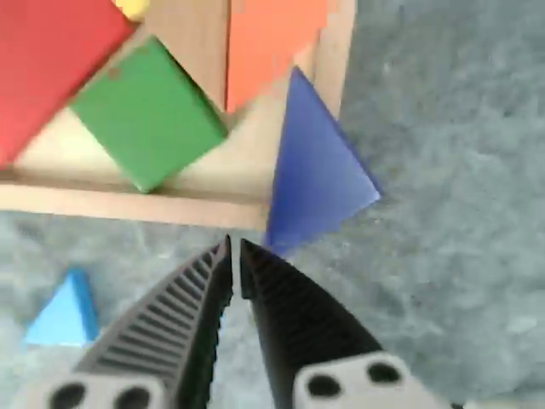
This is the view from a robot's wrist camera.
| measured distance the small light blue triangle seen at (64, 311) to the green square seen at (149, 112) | 8.6 centimetres |
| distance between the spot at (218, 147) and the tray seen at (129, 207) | 3.6 centimetres |
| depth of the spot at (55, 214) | 13.5 centimetres |
